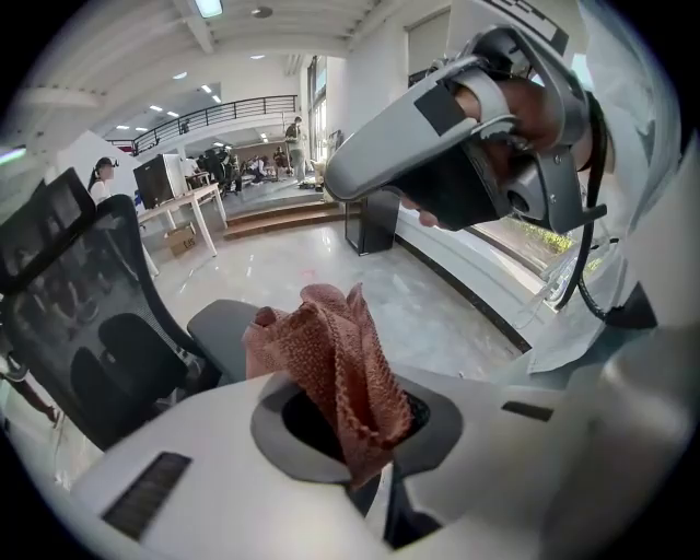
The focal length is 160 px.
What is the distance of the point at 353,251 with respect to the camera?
179.6 centimetres

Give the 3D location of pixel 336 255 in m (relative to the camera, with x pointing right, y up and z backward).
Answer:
(-0.146, 0.239, -1.714)

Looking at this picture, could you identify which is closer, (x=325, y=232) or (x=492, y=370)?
(x=492, y=370)

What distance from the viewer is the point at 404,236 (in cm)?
180.2

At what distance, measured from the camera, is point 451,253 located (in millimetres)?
1280

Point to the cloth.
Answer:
(329, 351)

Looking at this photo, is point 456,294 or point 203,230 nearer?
point 456,294

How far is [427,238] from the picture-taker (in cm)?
149.5

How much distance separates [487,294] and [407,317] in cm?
65.4

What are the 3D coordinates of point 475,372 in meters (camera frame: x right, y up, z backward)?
(0.743, -0.563, -0.763)

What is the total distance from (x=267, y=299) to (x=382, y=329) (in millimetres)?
894

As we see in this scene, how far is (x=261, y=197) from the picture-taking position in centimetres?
294.9

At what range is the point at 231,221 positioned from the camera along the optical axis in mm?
2212

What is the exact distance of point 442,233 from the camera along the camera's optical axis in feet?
4.28

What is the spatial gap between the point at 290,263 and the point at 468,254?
62.94 inches

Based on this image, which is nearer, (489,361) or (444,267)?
(489,361)

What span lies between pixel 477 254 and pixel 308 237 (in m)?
1.81

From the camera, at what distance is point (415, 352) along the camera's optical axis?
90.0 cm
